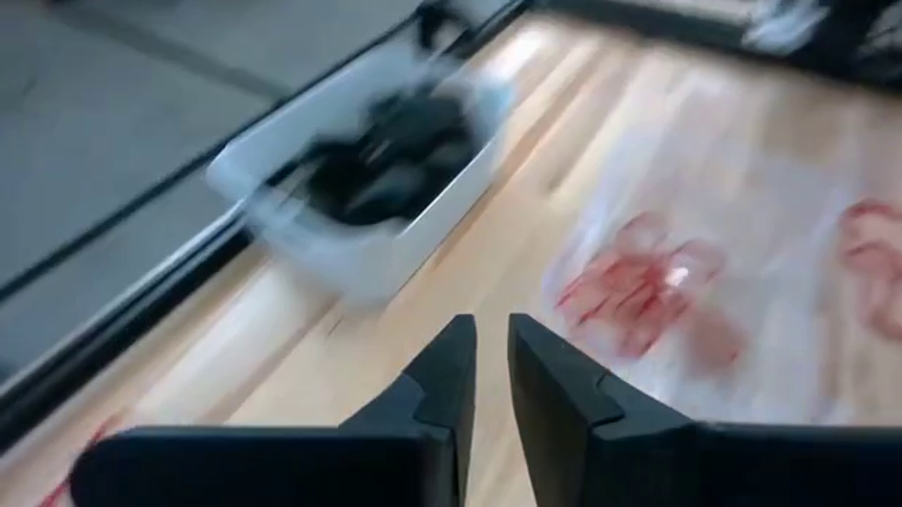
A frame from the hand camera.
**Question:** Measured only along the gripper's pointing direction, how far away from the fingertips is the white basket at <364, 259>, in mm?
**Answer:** 161mm

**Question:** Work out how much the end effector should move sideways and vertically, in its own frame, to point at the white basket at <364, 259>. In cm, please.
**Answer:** 6.5cm left, then 4.0cm down

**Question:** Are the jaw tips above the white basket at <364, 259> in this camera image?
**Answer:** no

